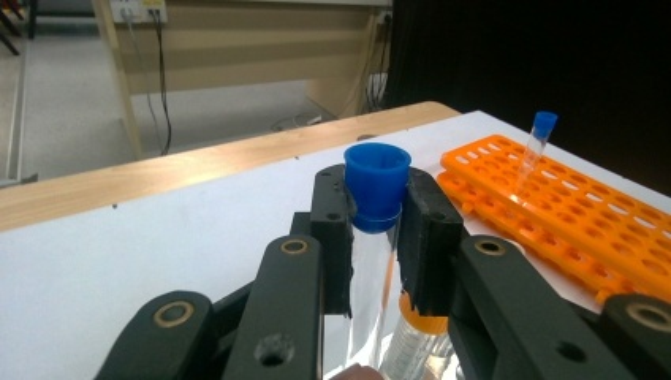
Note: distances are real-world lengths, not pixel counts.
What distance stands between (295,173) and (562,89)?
3.406 ft

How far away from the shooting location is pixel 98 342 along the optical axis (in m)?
0.21

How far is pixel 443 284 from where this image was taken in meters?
0.08

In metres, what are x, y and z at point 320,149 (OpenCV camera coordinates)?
(-0.021, -0.058, 0.493)

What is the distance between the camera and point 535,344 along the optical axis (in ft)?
0.16

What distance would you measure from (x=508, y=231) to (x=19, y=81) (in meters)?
2.89

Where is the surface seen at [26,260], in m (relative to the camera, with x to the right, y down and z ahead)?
(-0.235, 0.053, 0.259)

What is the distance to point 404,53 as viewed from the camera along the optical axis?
1.42m

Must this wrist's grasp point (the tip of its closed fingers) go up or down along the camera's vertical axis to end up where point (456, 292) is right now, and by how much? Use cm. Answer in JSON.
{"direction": "down", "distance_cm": 2.2}

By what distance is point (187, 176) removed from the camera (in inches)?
15.92

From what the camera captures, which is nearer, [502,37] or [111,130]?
[502,37]

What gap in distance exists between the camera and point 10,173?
1399 mm

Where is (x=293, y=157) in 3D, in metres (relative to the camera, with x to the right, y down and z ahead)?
(-0.052, -0.040, 0.427)

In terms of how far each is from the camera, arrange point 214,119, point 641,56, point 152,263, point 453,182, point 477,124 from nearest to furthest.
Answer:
point 152,263 → point 453,182 → point 477,124 → point 641,56 → point 214,119

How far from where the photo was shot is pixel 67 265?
0.26 metres

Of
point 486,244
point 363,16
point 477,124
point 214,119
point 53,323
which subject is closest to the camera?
point 486,244

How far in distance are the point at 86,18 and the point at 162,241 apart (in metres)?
4.14

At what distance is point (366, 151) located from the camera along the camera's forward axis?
0.11 metres

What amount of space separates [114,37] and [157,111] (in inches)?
13.09

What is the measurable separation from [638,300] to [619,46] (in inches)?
46.46

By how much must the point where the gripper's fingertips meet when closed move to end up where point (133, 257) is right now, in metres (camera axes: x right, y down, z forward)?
(-0.171, 0.052, 0.162)

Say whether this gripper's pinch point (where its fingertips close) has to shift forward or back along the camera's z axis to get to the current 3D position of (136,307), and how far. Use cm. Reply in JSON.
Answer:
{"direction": "forward", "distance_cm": 12.7}

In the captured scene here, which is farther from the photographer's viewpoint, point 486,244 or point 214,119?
point 214,119

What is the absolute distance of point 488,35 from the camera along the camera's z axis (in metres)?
1.22

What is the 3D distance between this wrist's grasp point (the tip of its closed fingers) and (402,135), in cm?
42.3
